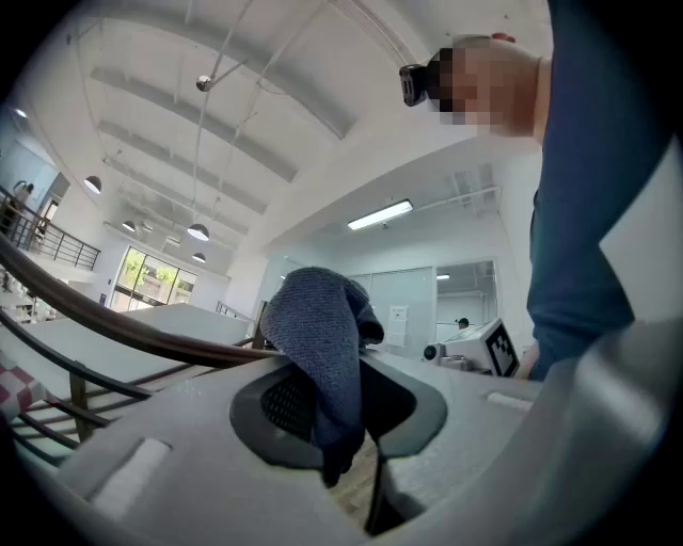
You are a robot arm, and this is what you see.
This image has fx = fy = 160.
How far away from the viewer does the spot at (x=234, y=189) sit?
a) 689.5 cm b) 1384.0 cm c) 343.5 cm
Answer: c)
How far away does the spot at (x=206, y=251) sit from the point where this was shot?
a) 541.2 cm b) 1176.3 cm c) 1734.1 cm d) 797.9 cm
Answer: a)
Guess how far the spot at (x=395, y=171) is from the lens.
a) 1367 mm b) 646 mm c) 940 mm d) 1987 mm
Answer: c)
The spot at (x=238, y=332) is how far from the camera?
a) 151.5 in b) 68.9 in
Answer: b)
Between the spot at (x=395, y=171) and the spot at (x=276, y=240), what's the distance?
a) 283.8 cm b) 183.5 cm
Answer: b)
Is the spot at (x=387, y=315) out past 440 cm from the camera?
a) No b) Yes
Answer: a)
